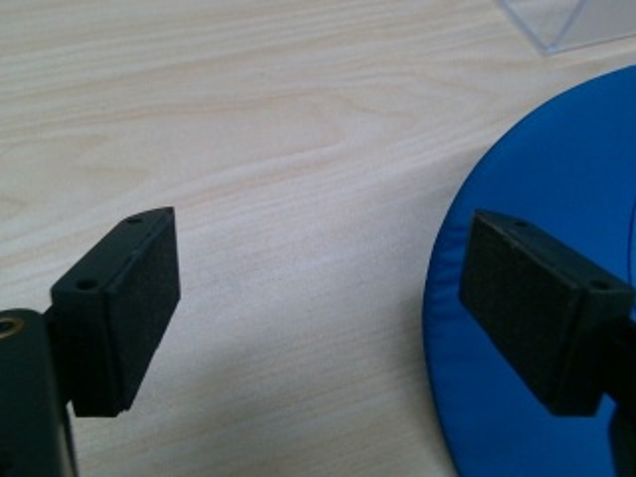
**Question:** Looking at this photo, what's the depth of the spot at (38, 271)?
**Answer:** I'd say 13.0 cm.

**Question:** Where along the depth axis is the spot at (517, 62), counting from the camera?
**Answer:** It's 19.5 cm away.

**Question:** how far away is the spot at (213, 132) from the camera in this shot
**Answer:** 16.2 cm or so.

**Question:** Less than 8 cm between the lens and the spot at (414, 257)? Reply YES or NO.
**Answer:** NO

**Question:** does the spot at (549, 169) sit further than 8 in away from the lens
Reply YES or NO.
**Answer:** NO

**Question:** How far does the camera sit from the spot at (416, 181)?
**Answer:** 15.9 cm, roughly.

